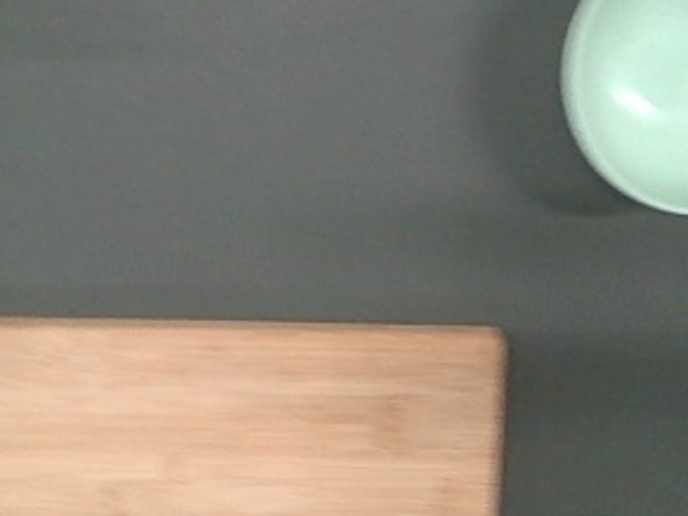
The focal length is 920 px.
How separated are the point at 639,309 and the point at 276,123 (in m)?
0.219

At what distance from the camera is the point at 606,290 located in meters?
0.489

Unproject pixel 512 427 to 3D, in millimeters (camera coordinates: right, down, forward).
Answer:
(95, 95, 513)

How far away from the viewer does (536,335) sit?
49.8 cm

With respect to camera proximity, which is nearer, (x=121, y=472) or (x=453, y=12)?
(x=453, y=12)

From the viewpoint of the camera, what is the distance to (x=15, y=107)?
0.474 metres

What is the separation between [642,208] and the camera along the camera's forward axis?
476mm

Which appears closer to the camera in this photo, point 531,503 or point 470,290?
point 470,290

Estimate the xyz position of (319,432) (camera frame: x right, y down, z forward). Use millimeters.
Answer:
(-13, 96, 506)

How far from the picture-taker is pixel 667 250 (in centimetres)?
48.2

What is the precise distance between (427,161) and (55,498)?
28.3 centimetres

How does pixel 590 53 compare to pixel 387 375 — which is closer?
pixel 590 53

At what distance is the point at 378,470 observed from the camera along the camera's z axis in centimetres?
51.1

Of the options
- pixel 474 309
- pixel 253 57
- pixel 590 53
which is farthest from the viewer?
pixel 474 309

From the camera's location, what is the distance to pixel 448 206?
0.480 metres

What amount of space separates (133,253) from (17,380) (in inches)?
3.77

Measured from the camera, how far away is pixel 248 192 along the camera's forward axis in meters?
0.482

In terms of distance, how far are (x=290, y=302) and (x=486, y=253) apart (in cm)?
10.9

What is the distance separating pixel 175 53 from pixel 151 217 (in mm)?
88

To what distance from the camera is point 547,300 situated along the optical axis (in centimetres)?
49.2

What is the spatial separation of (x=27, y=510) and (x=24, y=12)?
0.276 metres

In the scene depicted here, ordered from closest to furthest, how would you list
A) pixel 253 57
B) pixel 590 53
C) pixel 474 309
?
pixel 590 53
pixel 253 57
pixel 474 309

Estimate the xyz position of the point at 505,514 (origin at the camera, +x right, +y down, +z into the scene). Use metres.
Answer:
(0.093, 0.148, 0.528)
